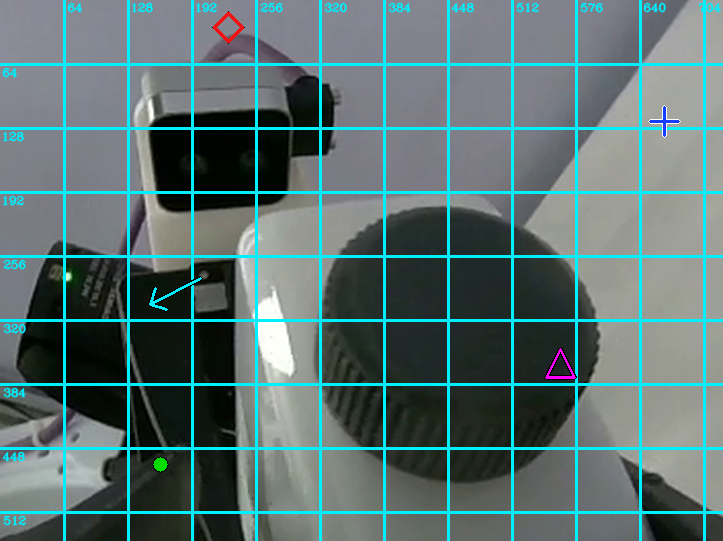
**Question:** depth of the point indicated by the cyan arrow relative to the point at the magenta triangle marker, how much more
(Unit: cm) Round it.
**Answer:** Approximately 14 cm

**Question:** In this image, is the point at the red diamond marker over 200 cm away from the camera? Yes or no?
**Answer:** No

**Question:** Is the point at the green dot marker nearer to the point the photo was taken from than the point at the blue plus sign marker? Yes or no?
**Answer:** Yes

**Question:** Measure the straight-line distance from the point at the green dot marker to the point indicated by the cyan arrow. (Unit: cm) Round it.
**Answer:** Approximately 11 cm

